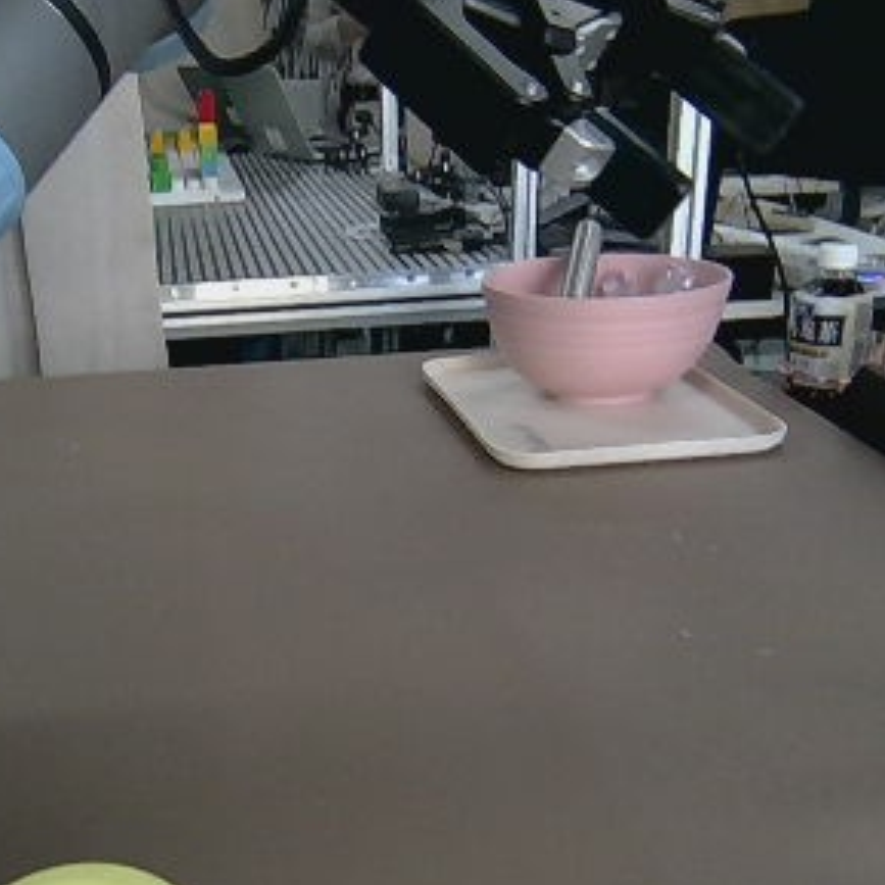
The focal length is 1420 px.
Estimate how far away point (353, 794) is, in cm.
61.9
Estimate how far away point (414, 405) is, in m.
1.184
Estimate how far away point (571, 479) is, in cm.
98.8
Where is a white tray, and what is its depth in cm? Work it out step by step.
Location: (696, 418)
Edge pixels: (448, 406), (784, 431)
Apparent span = √((784 - 448)² + (431 - 406)²) = 337 px
Real span ≈ 25.4 cm
Distance = focal length · real span / apparent span = 1420 · 25.4 / 337 = 107.0 cm
